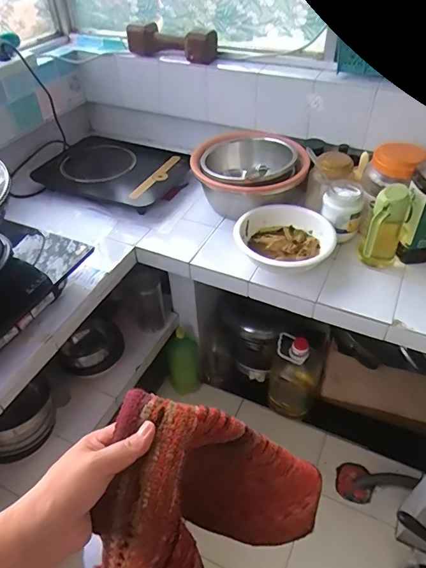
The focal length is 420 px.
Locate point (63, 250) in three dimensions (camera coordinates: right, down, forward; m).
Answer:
(-0.560, -0.125, 1.555)

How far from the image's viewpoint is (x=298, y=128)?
1.093 metres

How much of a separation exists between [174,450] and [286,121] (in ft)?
3.195

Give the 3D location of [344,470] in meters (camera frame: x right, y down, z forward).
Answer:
(0.414, 0.589, 1.310)

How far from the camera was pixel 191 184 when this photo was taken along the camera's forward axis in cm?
120.1

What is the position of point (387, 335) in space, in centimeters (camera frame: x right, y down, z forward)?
(35.0, 10.3, 83.4)

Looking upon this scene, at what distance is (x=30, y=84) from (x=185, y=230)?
21.92 inches

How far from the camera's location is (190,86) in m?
1.187

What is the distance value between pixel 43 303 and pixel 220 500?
0.478 meters

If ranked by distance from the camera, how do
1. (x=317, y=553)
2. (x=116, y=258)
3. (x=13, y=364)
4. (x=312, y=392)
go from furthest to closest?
(x=312, y=392) → (x=317, y=553) → (x=116, y=258) → (x=13, y=364)

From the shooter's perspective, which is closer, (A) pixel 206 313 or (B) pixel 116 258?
(B) pixel 116 258

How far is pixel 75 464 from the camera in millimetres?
326

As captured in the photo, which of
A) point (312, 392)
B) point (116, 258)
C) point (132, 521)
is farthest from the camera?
point (312, 392)

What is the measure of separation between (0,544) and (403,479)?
4.089 ft

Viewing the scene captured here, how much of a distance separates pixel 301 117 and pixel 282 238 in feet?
1.158

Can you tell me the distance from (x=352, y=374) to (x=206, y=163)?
0.695 m

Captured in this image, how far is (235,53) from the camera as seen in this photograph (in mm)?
1133

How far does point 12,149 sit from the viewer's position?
1165mm

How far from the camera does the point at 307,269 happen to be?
35.94 inches

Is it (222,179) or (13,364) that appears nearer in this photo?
(13,364)

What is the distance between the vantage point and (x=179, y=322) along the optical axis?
1.336 metres

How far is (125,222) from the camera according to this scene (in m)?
1.071

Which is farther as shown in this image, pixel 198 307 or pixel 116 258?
pixel 198 307
